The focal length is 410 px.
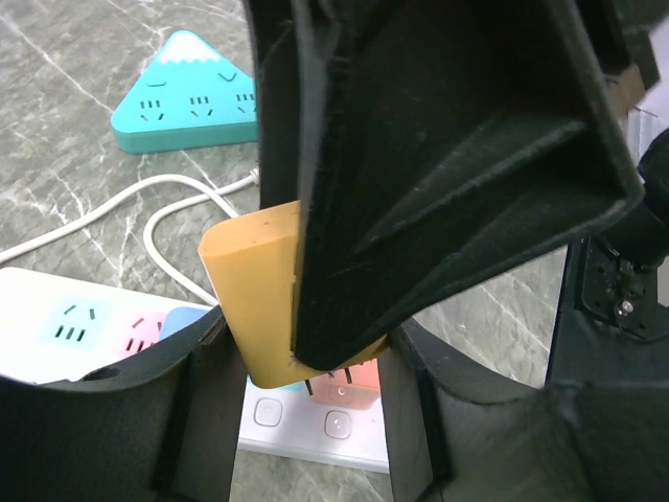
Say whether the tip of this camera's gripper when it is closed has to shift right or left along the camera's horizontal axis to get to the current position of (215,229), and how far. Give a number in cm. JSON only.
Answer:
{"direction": "left", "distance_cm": 2.5}

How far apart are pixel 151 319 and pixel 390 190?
0.22 meters

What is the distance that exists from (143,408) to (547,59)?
8.1 centimetres

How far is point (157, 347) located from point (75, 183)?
310mm

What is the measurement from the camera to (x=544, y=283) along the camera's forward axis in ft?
1.21

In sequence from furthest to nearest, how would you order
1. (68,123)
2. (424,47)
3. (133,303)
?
(68,123), (133,303), (424,47)

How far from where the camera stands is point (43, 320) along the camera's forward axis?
0.798ft

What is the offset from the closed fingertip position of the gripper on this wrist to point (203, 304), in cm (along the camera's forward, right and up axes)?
(14.9, -8.9, -2.0)

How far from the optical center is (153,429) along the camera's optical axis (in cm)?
6.5

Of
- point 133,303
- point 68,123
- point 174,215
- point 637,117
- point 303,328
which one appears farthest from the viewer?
point 637,117

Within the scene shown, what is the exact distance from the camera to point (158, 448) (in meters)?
0.07

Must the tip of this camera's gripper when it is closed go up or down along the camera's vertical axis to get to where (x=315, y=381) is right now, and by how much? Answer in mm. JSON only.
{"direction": "down", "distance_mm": 58}

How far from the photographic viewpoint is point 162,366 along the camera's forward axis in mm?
80

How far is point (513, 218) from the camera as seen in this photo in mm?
85

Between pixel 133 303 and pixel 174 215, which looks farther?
pixel 174 215

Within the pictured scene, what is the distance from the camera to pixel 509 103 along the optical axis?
0.243 ft

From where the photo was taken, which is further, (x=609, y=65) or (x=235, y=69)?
(x=235, y=69)

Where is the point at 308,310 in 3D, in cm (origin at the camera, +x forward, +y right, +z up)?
(8.8, -0.5, -1.2)

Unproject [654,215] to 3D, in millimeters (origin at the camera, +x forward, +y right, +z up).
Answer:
(346, 275, 32)

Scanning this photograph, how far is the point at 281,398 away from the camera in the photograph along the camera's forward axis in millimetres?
244

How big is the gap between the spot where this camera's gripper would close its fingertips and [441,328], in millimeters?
201

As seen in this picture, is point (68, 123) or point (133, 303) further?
point (68, 123)

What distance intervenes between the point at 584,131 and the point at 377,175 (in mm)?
35

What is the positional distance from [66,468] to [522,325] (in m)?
0.35

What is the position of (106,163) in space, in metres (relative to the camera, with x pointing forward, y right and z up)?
(0.354, -0.198, 0.078)

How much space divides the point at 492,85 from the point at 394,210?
28 millimetres

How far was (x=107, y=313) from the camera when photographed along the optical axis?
0.25m
